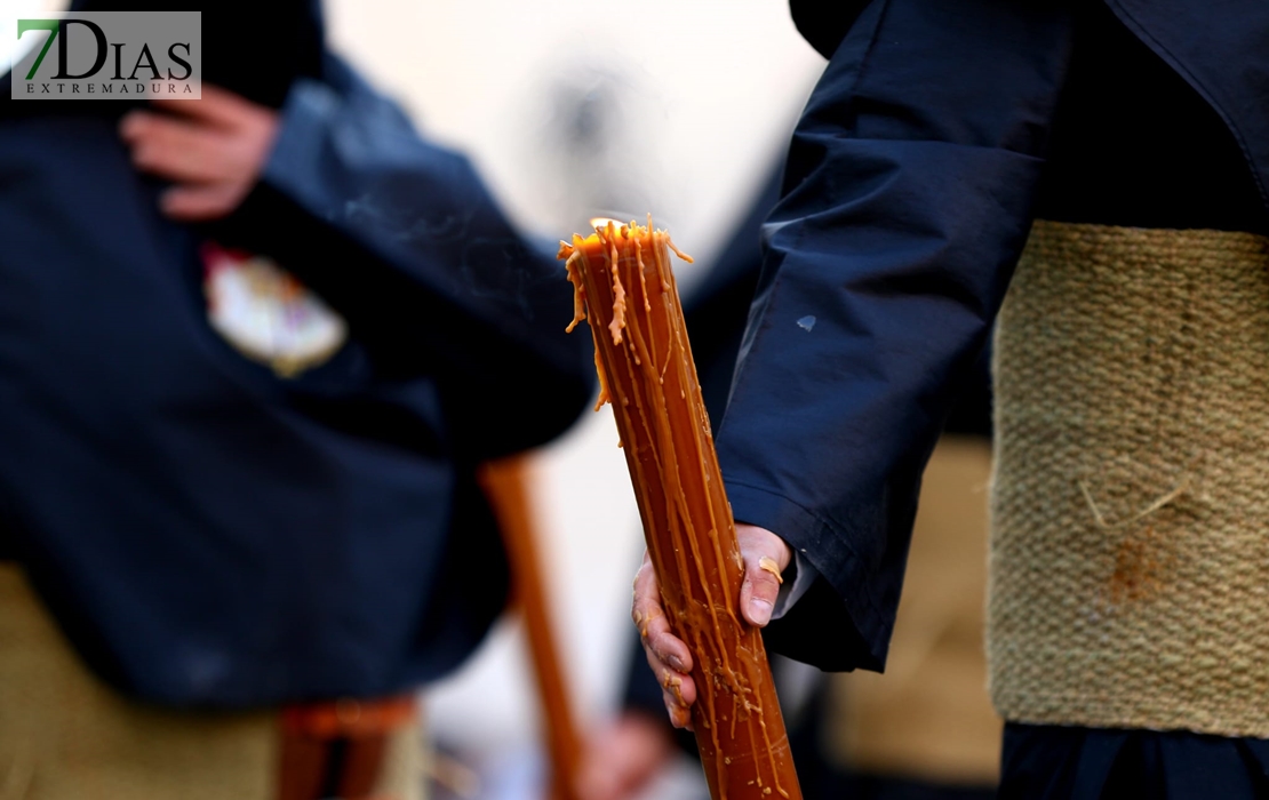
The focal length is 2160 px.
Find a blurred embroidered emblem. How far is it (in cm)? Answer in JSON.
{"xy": [268, 312], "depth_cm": 191.4}
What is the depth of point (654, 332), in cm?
127.7
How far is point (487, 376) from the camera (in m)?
2.01
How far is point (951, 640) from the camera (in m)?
2.46
